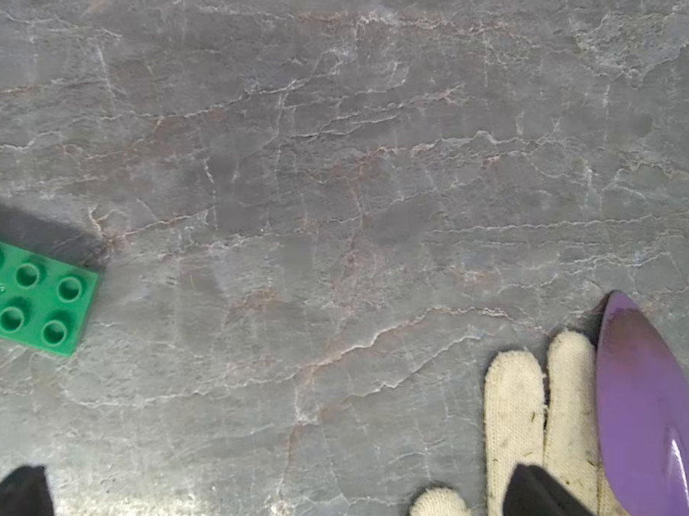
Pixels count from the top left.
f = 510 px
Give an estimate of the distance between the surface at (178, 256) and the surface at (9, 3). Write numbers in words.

twelve centimetres

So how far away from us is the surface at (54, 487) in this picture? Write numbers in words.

twenty centimetres

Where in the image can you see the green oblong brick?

(0, 289)

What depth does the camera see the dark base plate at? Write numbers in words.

not found

